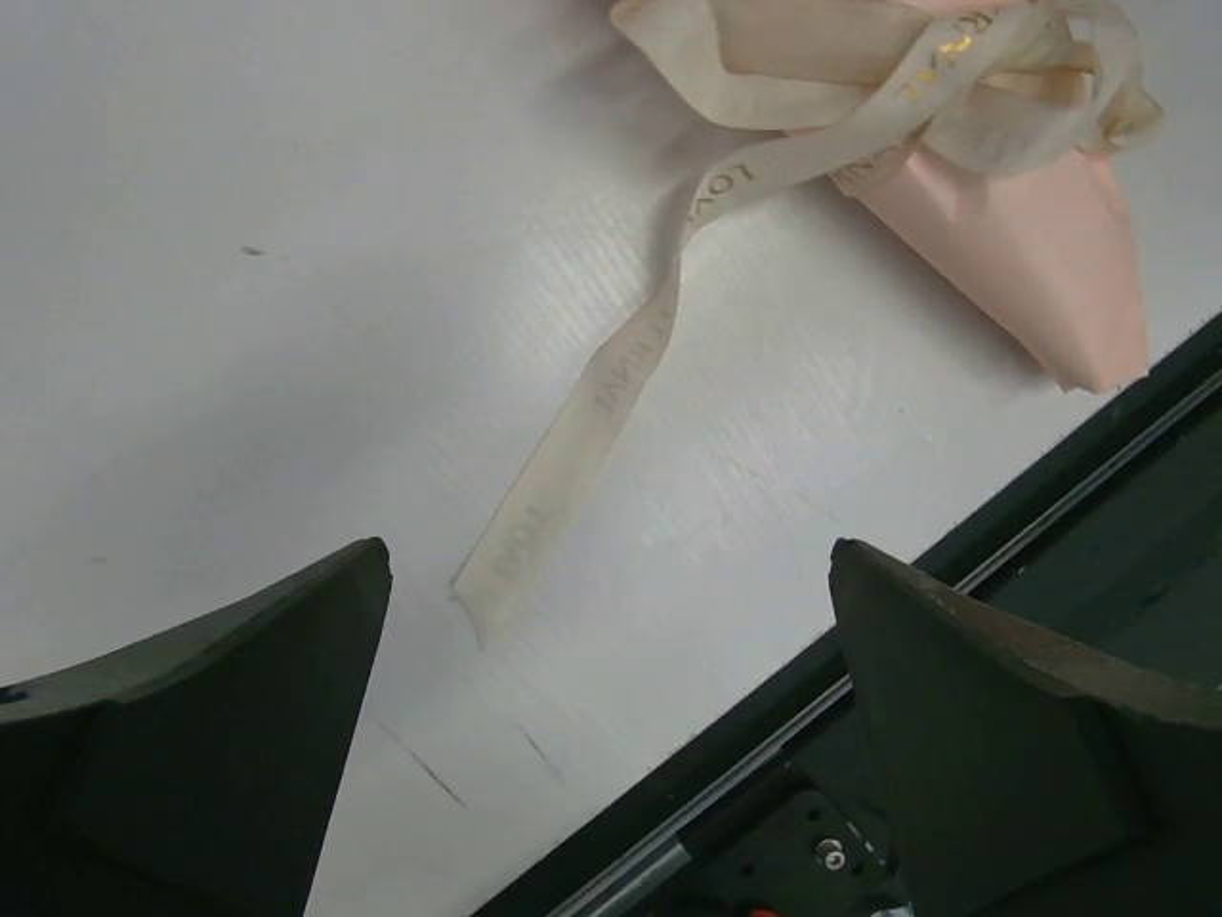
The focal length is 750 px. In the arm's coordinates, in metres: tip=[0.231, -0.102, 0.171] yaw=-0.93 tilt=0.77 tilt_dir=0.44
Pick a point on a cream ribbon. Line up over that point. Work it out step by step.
Cream ribbon: pixel (974, 90)
Where the gripper would land: (537, 463)
Gap right in the image ≈ 0.135 m
Gap up in the image ≈ 0.125 m
Image right, in the arm's axes = (cos(yaw), sin(yaw)) = (cos(-0.93), sin(-0.93)) = (0.598, -0.802)
Image up, in the arm's axes = (-sin(yaw), cos(yaw)) = (0.802, 0.598)
Move = gap right × image right + gap up × image up = 0.135 × (0.598, -0.802) + 0.125 × (0.802, 0.598) = (0.181, -0.034) m
New position = tip + move = (0.231, -0.102) + (0.181, -0.034) = (0.412, -0.136) m
Distance to move = √(0.181² + (-0.034)²) = 0.184 m
Lined up before the move (within 0.02 m)? 0.184 ≥ 0.02, so no
